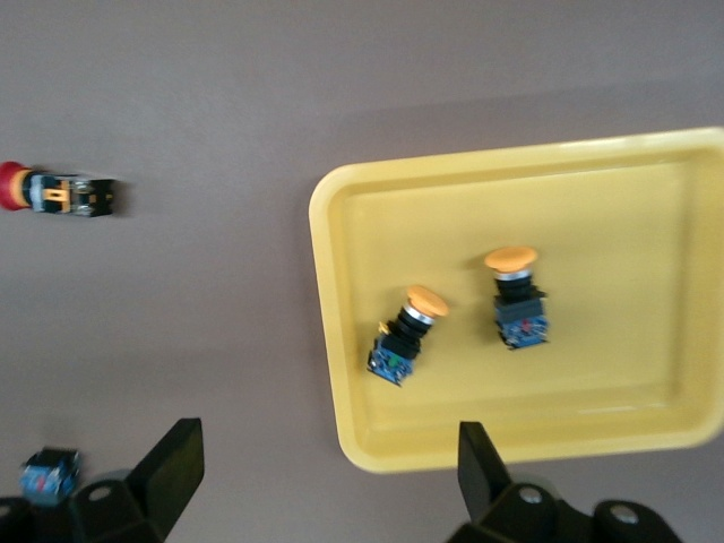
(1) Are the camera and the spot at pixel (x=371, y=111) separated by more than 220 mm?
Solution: yes
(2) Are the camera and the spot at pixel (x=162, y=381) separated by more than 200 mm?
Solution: yes
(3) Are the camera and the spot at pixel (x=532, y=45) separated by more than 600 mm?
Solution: no
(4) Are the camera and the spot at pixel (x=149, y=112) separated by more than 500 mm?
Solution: no
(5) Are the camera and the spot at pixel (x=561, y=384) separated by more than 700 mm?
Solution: no
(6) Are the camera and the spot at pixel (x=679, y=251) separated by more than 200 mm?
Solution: yes
